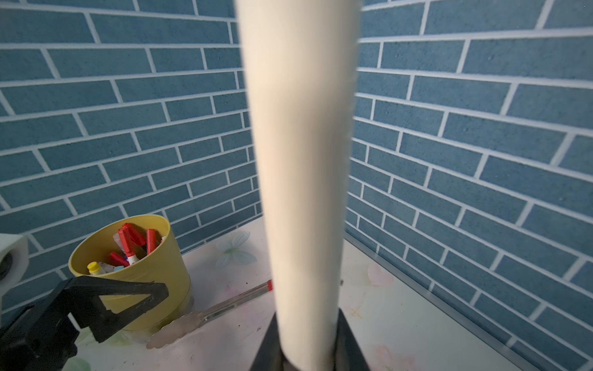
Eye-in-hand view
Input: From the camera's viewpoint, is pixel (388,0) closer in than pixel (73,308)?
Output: No
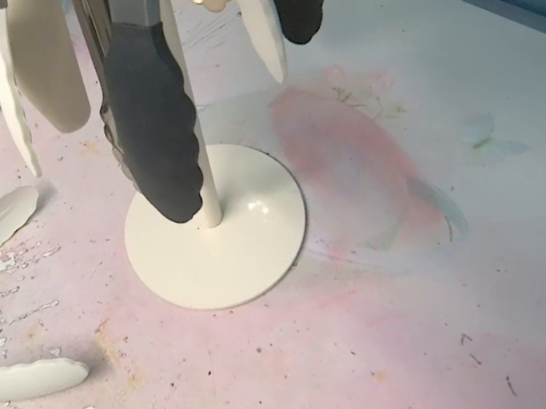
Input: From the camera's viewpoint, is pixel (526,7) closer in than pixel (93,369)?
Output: No
